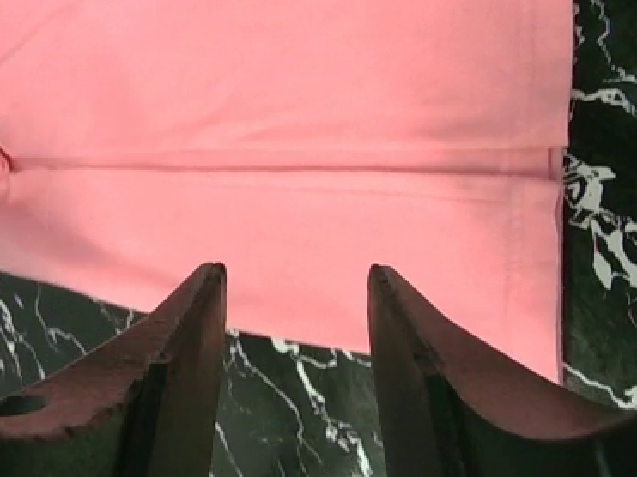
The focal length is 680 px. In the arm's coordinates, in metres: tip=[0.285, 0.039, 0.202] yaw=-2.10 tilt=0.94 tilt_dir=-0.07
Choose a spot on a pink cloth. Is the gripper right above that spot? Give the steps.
Pink cloth: pixel (304, 102)
Spot straight below the gripper: (511, 211)
Offset right in the picture ≈ -0.108 m
Offset up in the picture ≈ 0.054 m
Picture right, in the arm's axes = (cos(yaw), sin(yaw)) = (cos(-2.10), sin(-2.10)) = (-0.505, -0.863)
Picture up, in the arm's axes = (-sin(yaw), cos(yaw)) = (0.863, -0.505)
Move = offset right · picture right + offset up · picture up = -0.108 · (-0.505, -0.863) + 0.054 · (0.863, -0.505) = (0.101, 0.066) m
New position = tip + move = (0.285, 0.039) + (0.101, 0.066) = (0.386, 0.105) m
Length of the move = √(0.101² + 0.066²) = 0.121 m
Lined up (within 0.02 m)? 0.121 ≥ 0.02, so no
